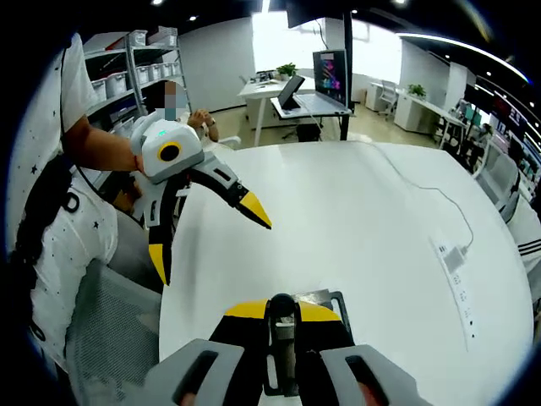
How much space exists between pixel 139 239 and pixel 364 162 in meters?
0.630

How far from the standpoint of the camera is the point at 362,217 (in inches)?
13.90

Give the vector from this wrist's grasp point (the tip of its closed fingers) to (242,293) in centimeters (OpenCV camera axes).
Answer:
(-6.2, 6.3, 14.1)

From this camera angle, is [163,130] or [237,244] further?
[237,244]

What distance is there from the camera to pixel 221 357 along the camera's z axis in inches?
1.81

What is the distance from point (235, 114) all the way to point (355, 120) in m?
2.406

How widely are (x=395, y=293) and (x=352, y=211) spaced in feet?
0.642

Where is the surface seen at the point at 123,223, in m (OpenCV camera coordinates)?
(-0.303, 0.016, 0.255)

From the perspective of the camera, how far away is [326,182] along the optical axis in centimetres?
43.6

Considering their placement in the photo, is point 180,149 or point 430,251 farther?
point 430,251

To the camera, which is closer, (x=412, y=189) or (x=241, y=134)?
(x=412, y=189)

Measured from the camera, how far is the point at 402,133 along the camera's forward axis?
2514 millimetres

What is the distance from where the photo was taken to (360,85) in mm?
3143

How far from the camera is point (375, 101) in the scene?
2.956 meters

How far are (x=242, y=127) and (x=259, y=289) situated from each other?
2.925m

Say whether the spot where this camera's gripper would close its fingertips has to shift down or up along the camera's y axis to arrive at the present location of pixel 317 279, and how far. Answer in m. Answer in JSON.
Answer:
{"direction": "down", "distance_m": 0.043}

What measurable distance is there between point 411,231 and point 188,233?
1.608ft

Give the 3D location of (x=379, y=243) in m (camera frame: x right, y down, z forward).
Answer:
(0.198, 0.054, 0.309)

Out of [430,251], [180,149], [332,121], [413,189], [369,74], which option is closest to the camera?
[180,149]

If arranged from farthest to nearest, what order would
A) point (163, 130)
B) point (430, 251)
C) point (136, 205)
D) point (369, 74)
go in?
point (369, 74), point (136, 205), point (430, 251), point (163, 130)

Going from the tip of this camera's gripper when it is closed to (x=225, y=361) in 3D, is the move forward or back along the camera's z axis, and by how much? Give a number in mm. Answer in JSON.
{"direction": "back", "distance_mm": 81}

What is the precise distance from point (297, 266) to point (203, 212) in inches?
9.61

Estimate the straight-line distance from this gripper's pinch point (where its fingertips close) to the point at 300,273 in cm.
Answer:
16.5

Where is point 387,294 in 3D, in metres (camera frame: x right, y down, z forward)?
(0.184, 0.133, 0.241)

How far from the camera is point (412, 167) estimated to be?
0.477 meters

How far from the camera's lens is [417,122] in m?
2.341

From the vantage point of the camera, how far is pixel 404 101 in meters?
2.222
